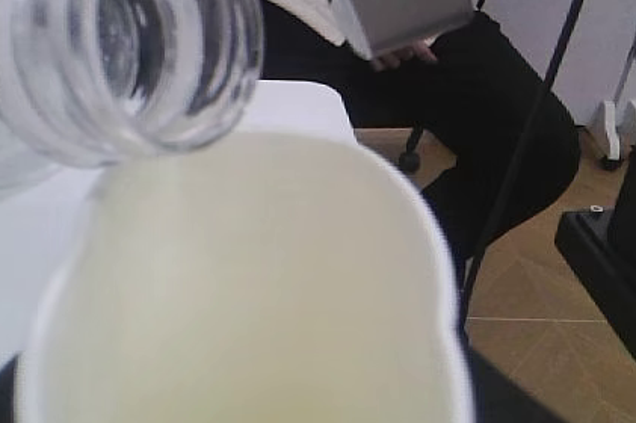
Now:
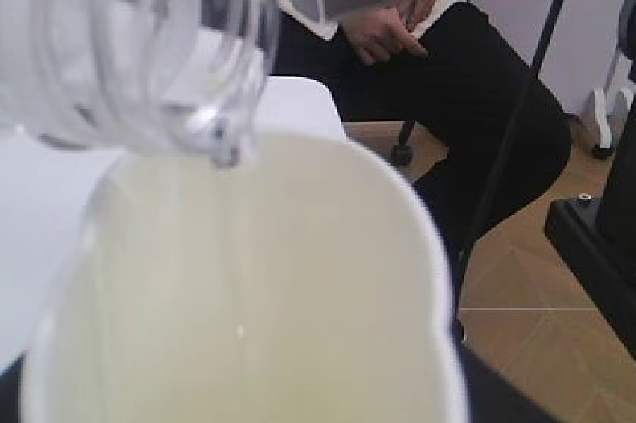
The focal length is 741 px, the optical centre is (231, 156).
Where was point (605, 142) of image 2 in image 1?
[613, 154]
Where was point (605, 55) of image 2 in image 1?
[616, 66]
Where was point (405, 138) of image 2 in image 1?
[413, 145]
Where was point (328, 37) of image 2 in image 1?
[339, 42]
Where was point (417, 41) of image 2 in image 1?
[428, 48]
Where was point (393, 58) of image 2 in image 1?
[403, 64]
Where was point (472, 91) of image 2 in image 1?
[482, 100]
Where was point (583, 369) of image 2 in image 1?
[590, 381]
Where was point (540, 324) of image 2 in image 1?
[546, 335]
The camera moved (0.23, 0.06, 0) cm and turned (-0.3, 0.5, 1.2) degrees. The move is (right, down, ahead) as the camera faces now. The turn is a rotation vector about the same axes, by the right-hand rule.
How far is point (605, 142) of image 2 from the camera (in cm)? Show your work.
In image 1: (613, 154)
Lens distortion: small
Corrected for the turn = (613, 154) rotated by (0.3, -0.5, -1.2) degrees = (605, 142)
Shift in x = 605 − 605 = 0 px, too small to triangulate
Depth ≈ 204.6 cm
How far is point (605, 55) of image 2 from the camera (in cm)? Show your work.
In image 1: (616, 66)
Lens distortion: small
Corrected for the turn = (616, 66) rotated by (0.3, -0.5, -1.2) degrees = (606, 55)
Shift in x = 606 − 605 = 1 px, too small to triangulate
Depth ≈ 206.2 cm
